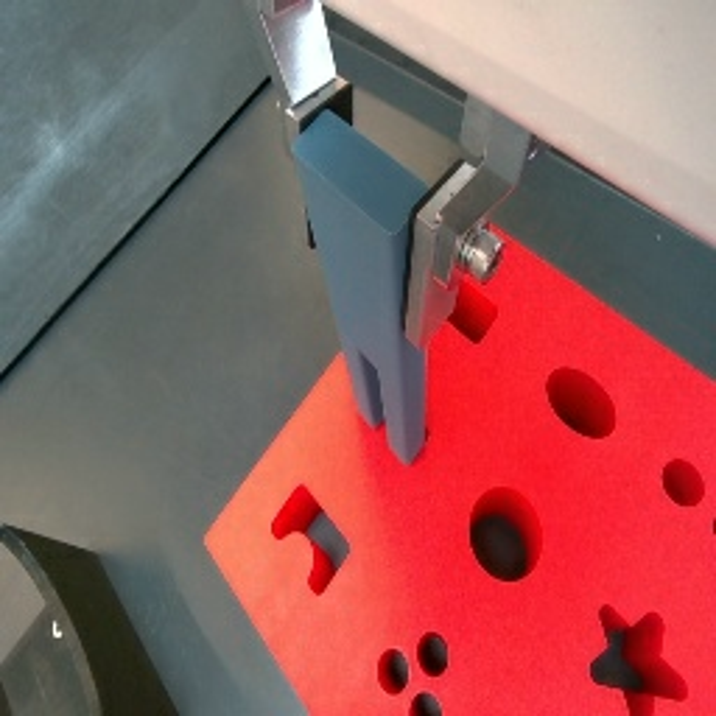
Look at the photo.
Range to pixel x=555, y=211? [cm] Format: JSON
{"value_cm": 33.8}
What's the distance to pixel x=199, y=297 from the camera position? [cm] Format: JSON
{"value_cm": 37.4}
Which has the larger depth value, pixel x=163, y=146 or pixel x=420, y=457? Format: JSON
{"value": "pixel x=163, y=146"}
Need depth of pixel x=258, y=267 from the camera. [cm] Format: JSON
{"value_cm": 37.4}
Give me the depth of pixel x=538, y=616. [cm] Format: JSON
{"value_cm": 20.4}
Looking at this photo, what's the depth of pixel x=451, y=141? [cm] Format: JSON
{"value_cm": 38.2}
Calculate the distance from pixel x=163, y=146 to pixel x=199, y=297. [cm] Format: JSON
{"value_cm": 13.6}
